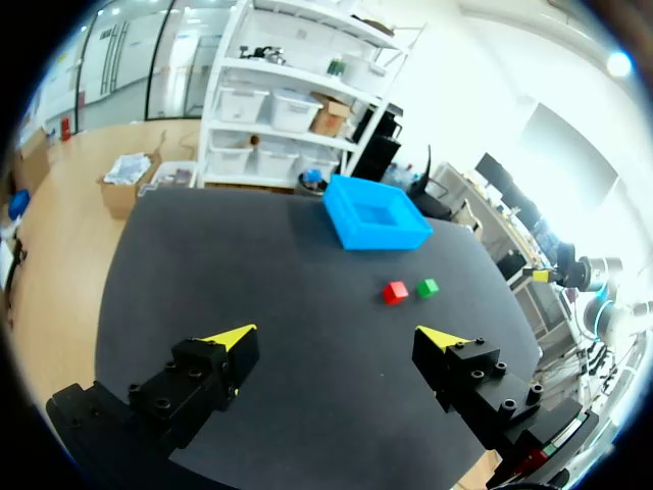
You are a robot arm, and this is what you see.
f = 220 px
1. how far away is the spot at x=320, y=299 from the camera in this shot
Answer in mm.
326
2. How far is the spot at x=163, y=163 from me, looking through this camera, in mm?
1089
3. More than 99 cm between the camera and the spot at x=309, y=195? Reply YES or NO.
YES
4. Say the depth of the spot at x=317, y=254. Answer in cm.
38.8
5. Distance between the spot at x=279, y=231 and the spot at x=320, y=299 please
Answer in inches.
6.0
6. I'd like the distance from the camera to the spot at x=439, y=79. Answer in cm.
160.5
